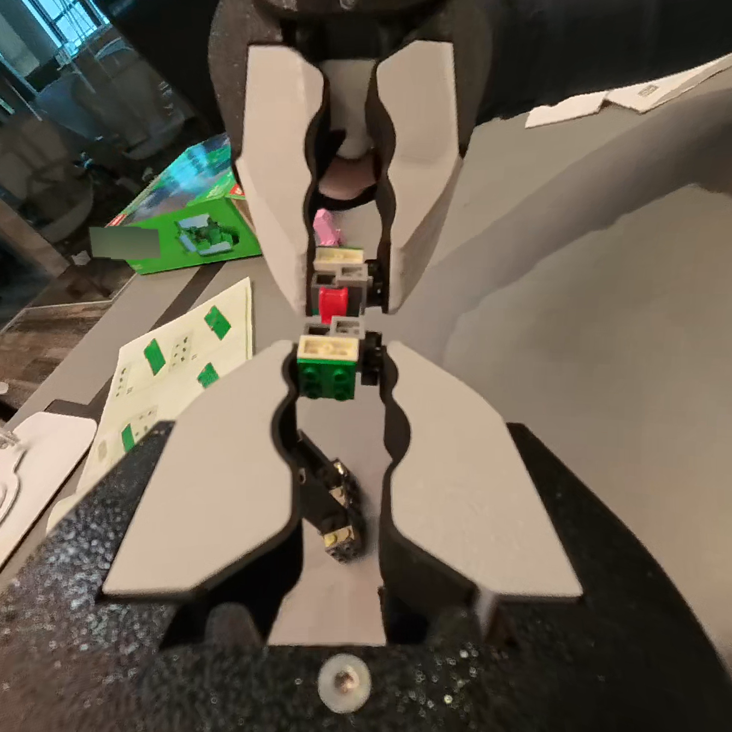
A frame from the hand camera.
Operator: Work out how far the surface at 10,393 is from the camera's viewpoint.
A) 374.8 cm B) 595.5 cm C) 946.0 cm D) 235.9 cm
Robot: D)
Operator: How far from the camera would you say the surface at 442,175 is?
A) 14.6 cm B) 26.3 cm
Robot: A)
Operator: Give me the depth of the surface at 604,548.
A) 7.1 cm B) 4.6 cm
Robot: A)
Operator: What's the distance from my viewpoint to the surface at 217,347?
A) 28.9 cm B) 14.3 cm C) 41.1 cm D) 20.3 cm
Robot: C)
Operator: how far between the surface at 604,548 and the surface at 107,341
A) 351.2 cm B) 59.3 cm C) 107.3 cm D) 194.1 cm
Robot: B)
